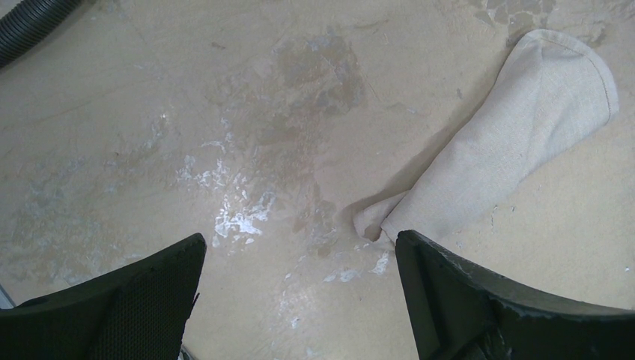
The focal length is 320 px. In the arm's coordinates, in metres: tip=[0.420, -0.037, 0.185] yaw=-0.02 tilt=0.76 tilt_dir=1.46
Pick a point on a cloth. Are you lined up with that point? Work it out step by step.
Cloth: at (550, 103)
Spot straight below the gripper: (298, 194)
Gap right in the picture ~ 0.231 m
Gap up in the picture ~ 0.090 m
Picture right, in the arm's axes = (cos(yaw), sin(yaw)) = (cos(-0.02), sin(-0.02)) = (1.000, -0.020)
Picture up, in the arm's axes = (-sin(yaw), cos(yaw)) = (0.020, 1.000)
Move = gap right * picture right + gap up * picture up = 0.231 * (1.000, -0.020) + 0.090 * (0.020, 1.000) = (0.233, 0.085) m
Target = tip + move = (0.420, -0.037) + (0.233, 0.085) = (0.653, 0.048) m
Distance to move = sqrt(0.233**2 + 0.085**2) = 0.248 m
Lined up (within 0.02 m)? 0.248 >= 0.02, so no
